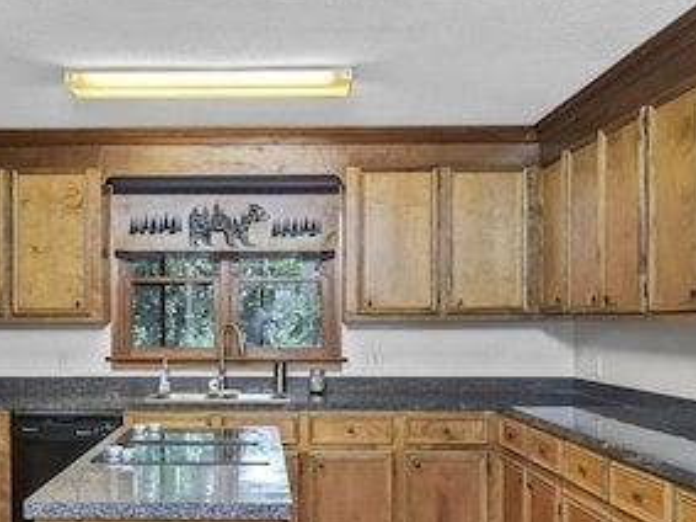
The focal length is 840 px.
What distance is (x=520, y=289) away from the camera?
5.09 m

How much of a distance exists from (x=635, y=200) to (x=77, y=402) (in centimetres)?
309

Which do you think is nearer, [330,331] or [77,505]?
[77,505]

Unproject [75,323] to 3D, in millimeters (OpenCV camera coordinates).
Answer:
(-1720, 391, 5121)

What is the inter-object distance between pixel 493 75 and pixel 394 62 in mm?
534

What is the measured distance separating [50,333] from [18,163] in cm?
107

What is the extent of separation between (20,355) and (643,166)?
3710 millimetres

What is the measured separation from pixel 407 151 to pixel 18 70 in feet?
7.56

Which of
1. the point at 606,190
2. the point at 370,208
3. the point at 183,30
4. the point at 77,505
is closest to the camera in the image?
the point at 77,505

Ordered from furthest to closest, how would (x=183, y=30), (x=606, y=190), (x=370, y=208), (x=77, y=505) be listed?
(x=370, y=208)
(x=606, y=190)
(x=183, y=30)
(x=77, y=505)

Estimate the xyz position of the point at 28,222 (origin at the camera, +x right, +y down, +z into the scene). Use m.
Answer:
(-1.90, -0.23, 4.86)

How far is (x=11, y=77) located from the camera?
12.4 feet

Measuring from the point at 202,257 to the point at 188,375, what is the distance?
2.44 feet

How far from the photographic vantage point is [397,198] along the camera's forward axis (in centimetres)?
507

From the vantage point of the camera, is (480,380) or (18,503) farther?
(480,380)

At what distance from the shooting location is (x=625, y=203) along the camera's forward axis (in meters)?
3.91

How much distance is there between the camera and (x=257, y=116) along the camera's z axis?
185 inches

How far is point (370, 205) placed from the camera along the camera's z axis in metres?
5.05

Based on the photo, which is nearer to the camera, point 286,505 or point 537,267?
point 286,505

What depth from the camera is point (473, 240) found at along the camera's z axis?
16.7 ft

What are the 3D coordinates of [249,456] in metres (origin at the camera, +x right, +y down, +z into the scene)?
(-0.32, 0.64, 2.69)

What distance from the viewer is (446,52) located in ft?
12.0

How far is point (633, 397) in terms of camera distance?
4513mm
